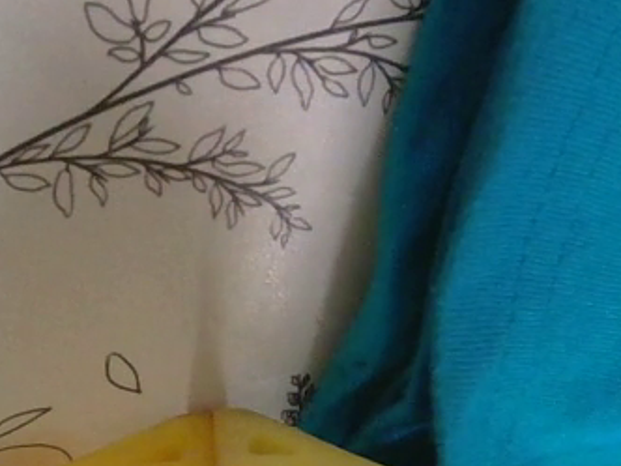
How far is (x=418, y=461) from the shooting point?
94 millimetres

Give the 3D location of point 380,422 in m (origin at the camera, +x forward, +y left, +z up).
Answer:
(0.092, -0.008, -0.023)

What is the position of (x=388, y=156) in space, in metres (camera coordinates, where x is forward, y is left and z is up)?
(0.083, -0.008, 0.009)

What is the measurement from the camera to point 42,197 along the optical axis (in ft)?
0.225

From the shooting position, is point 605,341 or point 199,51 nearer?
point 199,51

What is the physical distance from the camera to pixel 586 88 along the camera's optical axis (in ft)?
0.263

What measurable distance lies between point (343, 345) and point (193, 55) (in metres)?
0.041

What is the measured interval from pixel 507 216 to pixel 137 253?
1.58 inches

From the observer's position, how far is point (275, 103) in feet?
0.246

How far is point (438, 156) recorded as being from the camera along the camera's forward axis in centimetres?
8.2

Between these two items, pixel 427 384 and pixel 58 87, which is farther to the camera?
pixel 427 384

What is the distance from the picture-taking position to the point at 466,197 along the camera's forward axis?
79mm

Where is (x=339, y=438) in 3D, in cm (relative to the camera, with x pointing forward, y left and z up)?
(9.5, -0.3, -2.6)

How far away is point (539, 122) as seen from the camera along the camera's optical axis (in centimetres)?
7.9

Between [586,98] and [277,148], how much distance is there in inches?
1.30

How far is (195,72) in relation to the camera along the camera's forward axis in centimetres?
7.0

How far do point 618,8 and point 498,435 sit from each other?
0.174 ft

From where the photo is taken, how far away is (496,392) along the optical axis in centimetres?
9.3

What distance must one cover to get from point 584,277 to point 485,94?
2.8 cm

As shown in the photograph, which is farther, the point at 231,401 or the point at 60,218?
the point at 231,401

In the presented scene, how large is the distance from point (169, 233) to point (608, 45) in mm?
50
